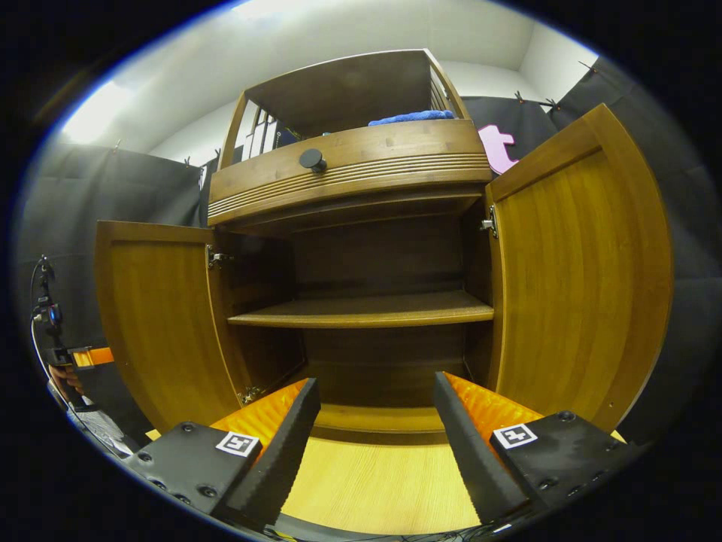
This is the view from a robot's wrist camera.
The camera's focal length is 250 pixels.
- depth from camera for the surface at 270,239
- The surface at 270,239 sits about 66.1 centimeters away.
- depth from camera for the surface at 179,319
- The surface at 179,319 sits about 34.8 centimeters away.
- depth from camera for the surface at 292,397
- The surface at 292,397 sits about 11.8 centimeters away.
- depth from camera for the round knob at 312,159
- The round knob at 312,159 sits about 30.2 centimeters away.
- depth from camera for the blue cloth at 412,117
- The blue cloth at 412,117 sits about 33.7 centimeters away.
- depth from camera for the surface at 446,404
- The surface at 446,404 sits about 11.0 centimeters away.
